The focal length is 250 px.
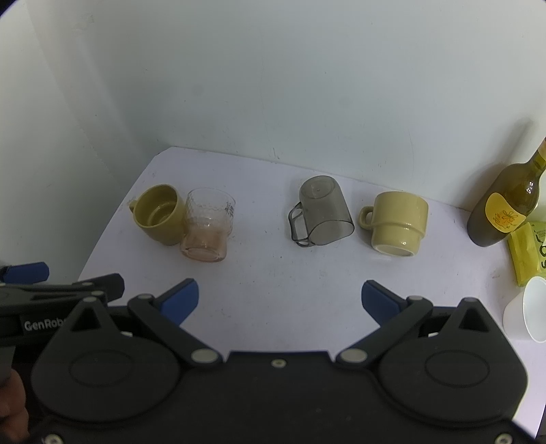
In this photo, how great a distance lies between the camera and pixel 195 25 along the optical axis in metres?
0.296

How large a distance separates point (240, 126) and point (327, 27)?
0.832ft

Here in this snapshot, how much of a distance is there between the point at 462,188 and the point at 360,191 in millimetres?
199

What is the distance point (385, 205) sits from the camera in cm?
34.1

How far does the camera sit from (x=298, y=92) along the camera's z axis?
35.5 cm

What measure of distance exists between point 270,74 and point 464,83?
28.1 centimetres

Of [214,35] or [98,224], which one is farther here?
[98,224]

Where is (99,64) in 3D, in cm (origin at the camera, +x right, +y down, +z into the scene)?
(-41.7, -35.7, 40.1)

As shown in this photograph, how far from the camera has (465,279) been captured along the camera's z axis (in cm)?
34.0

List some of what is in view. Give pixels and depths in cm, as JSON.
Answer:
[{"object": "pale yellow mug", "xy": [399, 224], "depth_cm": 31.9}, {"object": "white table", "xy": [273, 273], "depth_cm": 38.0}]

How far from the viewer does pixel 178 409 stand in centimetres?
3.6

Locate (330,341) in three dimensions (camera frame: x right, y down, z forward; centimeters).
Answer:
(7.2, 17.0, 32.0)

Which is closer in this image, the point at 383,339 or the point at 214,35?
the point at 383,339

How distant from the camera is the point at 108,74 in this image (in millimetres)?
424

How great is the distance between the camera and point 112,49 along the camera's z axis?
1.178 ft

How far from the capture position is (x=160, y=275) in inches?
15.44

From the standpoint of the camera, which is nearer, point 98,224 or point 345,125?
point 345,125

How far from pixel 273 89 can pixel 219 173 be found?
207 mm
